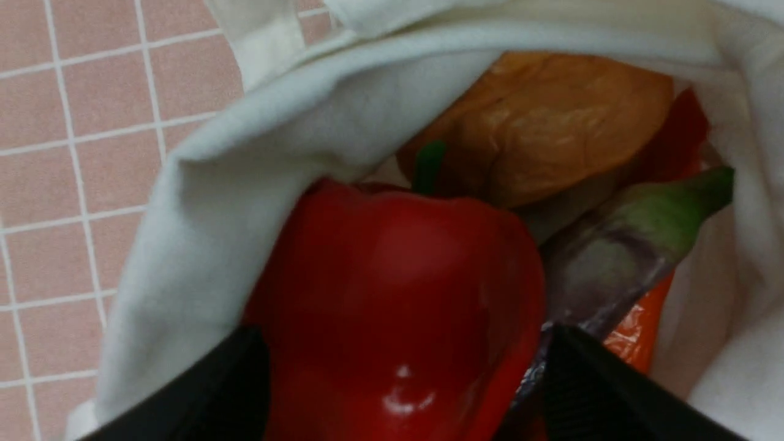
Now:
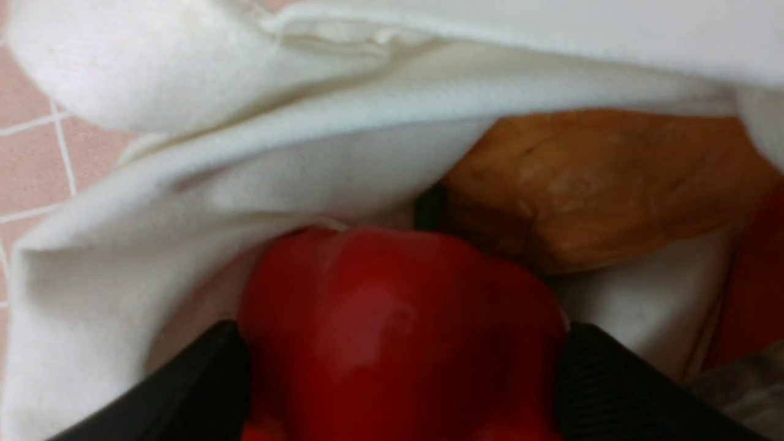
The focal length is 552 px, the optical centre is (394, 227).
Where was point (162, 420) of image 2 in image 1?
on the gripper
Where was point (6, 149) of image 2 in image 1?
[7, 89]
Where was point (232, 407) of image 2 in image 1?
on the gripper
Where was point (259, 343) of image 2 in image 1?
on the gripper
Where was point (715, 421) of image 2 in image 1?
on the gripper
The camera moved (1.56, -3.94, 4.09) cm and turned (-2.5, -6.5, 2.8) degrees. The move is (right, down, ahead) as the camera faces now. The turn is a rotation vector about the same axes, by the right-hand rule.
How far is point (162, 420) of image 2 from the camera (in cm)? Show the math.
Same point in image 1: it moves with the camera, so can't triangulate
Estimated depth ≈ 7.9 cm
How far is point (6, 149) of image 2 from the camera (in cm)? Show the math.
Same point in image 1: (7, 89)
Lens distortion: small
Without the rotation = (7, 89) rotated by (2.5, 6.5, -2.8) degrees = (84, 90)
Parallax in x = 84 - 6 = 78 px
Pixels from centre = 84 - 394 = -310 px
Depth = (focal length · move right - pixels from centre · move ahead) / parallax = (552 · 1.56 - (-310) · 4.09) / 78 = (861.12 - (-1267.9)) / 78 = 2129.02 / 78 = 27.3 cm
